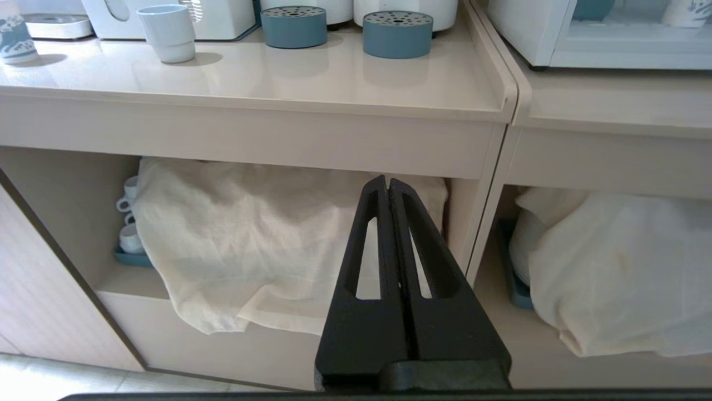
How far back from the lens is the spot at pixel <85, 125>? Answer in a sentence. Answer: The distance from the camera to the spot at pixel <85, 125> is 55.7 centimeters.
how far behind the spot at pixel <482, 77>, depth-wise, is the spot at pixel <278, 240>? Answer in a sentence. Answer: From the camera, the spot at pixel <278, 240> is more distant than the spot at pixel <482, 77> by 25.5 centimeters.
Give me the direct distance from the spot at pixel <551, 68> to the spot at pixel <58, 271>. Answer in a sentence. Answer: distance from the spot at pixel <551, 68> to the spot at pixel <58, 271> is roughly 108.1 centimeters
